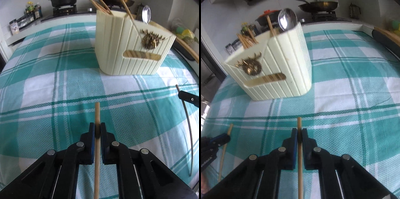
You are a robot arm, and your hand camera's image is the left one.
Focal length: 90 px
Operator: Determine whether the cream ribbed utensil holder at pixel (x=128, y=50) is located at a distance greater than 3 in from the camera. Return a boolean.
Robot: true
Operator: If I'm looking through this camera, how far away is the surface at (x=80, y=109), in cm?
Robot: Close to 15.6 cm.
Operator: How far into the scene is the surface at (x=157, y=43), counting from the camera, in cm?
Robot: The depth is 13.0 cm.
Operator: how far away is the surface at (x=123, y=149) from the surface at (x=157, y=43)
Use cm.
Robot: It comes to 18.3 cm.
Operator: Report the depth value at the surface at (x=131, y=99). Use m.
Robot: Somewhere near 0.173 m.
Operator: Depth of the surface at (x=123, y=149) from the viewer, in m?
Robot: Estimated at 0.071 m.
